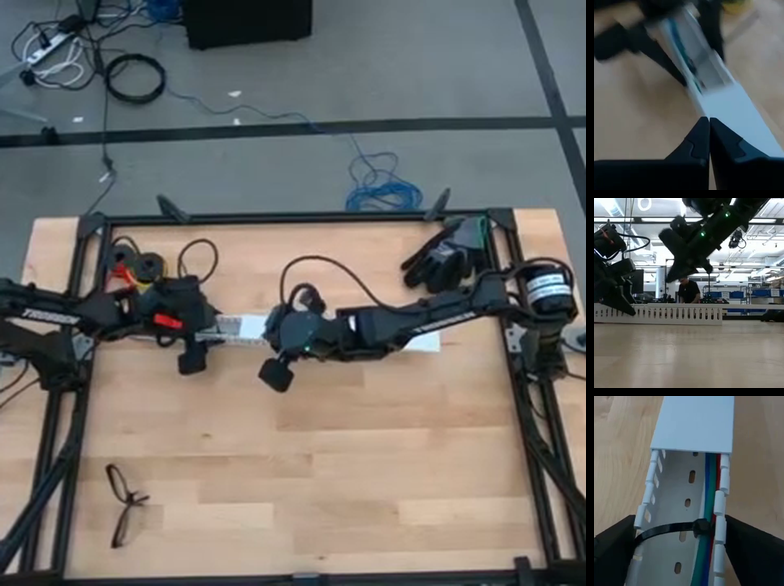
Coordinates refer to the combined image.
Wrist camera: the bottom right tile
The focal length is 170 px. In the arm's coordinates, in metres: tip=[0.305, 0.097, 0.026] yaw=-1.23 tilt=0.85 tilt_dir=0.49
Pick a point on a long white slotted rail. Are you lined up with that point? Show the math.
Long white slotted rail: pixel (674, 496)
Where the gripper would land, going straight down: (680, 522)
Offset right in the picture ≈ -0.005 m
Offset up in the picture ≈ 0.030 m
Picture right, in the arm's axes = (cos(yaw), sin(yaw)) = (cos(-1.23), sin(-1.23)) = (0.334, -0.942)
Picture up, in the arm's axes = (-sin(yaw), cos(yaw)) = (0.942, 0.334)
Move = offset right * picture right + offset up * picture up = -0.005 * (0.334, -0.942) + 0.030 * (0.942, 0.334) = (0.027, 0.015) m
New position = tip + move = (0.305, 0.097) + (0.027, 0.015) = (0.332, 0.112) m
Distance to move = sqrt(0.027^2 + 0.015^2) = 0.031 m
Lined up (within 0.02 m)? 0.031 >= 0.02, so no
